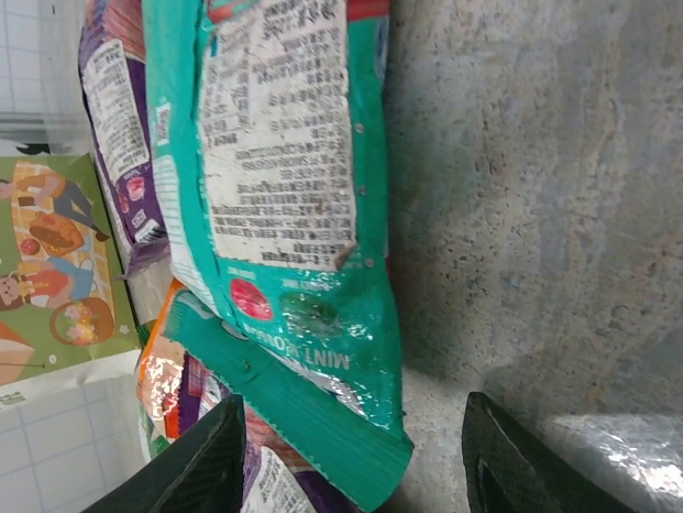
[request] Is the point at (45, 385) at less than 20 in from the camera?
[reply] yes
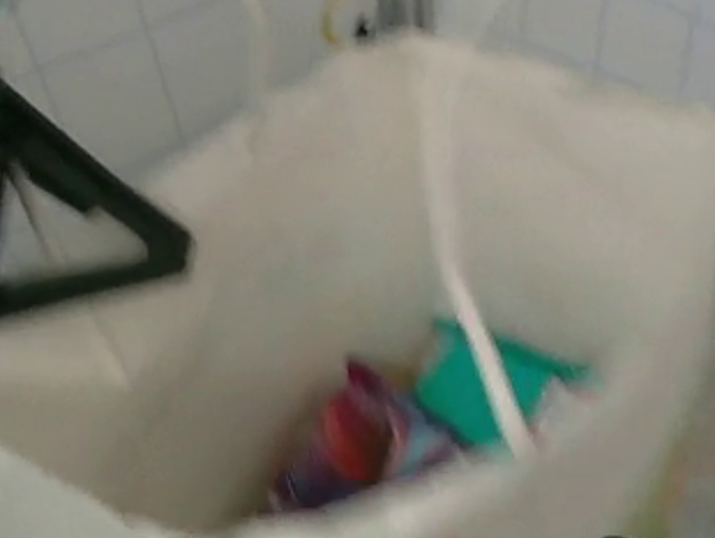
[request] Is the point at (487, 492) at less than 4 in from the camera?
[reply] no
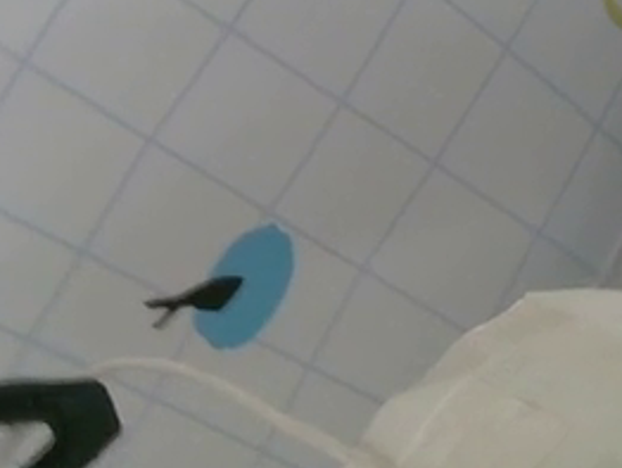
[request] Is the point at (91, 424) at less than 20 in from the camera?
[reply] yes
